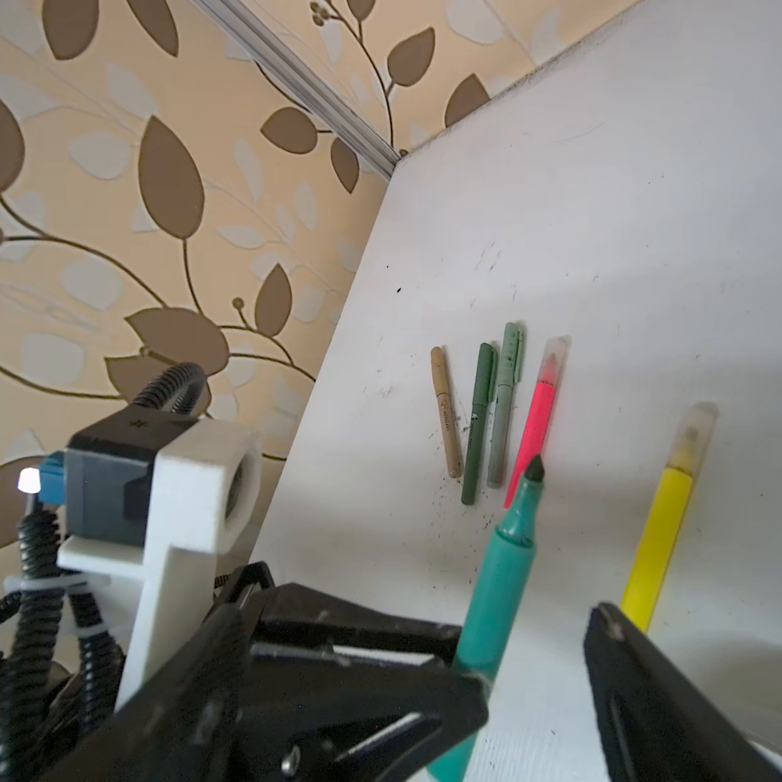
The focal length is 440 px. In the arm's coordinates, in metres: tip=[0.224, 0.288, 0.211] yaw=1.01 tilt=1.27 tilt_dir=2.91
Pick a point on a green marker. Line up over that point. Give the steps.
Green marker: at (502, 582)
Spot straight below the gripper: (718, 689)
Gap right in the image: about -0.010 m
Gap up in the image: about 0.020 m
Image right, in the arm's axes = (cos(yaw), sin(yaw)) = (cos(1.01), sin(1.01)) = (0.532, 0.847)
Image up, in the arm's axes = (-sin(yaw), cos(yaw)) = (-0.847, 0.532)
Move = gap right * image right + gap up * image up = -0.010 * (0.532, 0.847) + 0.020 * (-0.847, 0.532) = (-0.022, 0.002) m
Target = tip + move = (0.224, 0.288) + (-0.022, 0.002) = (0.202, 0.290) m
Distance to move = sqrt((-0.022)^2 + 0.002^2) = 0.022 m
Lined up to begin with (within 0.02 m)? 0.022 >= 0.02, so no
